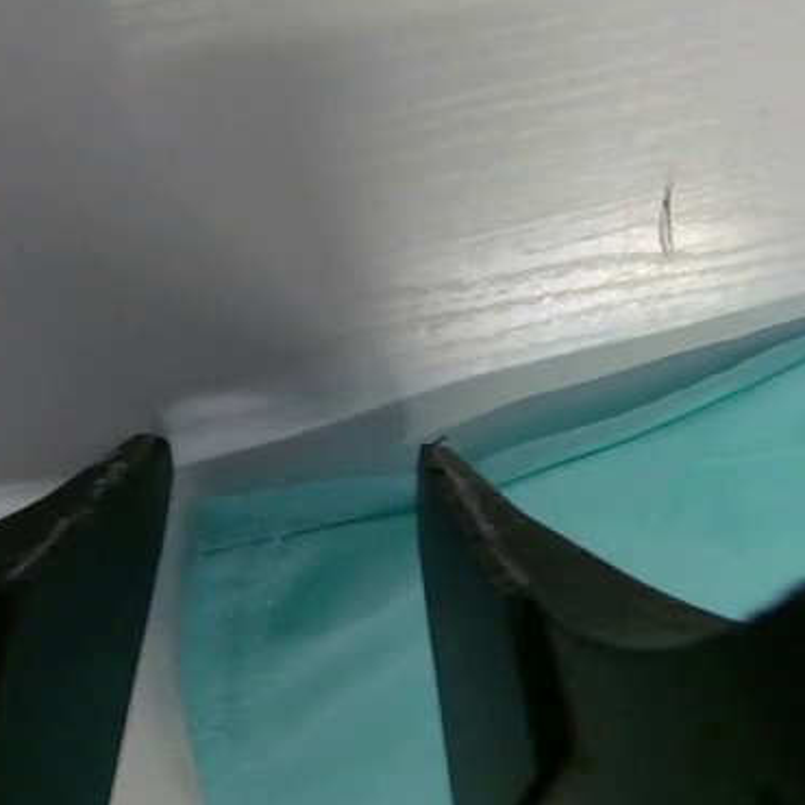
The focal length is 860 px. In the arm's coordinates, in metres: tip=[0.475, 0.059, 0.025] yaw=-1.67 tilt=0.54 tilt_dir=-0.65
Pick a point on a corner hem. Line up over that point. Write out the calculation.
Corner hem: pixel (277, 553)
Going straight down, the gripper lands at: (273, 438)
Error right in the picture ≈ 0.001 m
Error up in the picture ≈ -0.026 m
Picture right, in the arm's axes = (cos(yaw), sin(yaw)) = (cos(-1.67), sin(-1.67)) = (-0.099, -0.995)
Picture up, in the arm's axes = (-sin(yaw), cos(yaw)) = (0.995, -0.099)
Move = error right * picture right + error up * picture up = 0.001 * (-0.099, -0.995) + (-0.026) * (0.995, -0.099) = (-0.026, 0.002) m
Goal = tip + move = (0.475, 0.059) + (-0.026, 0.002) = (0.449, 0.061) m
Distance to move = sqrt((-0.026)^2 + 0.002^2) = 0.026 m
Already lined up (within 0.02 m)? 0.026 >= 0.02, so no
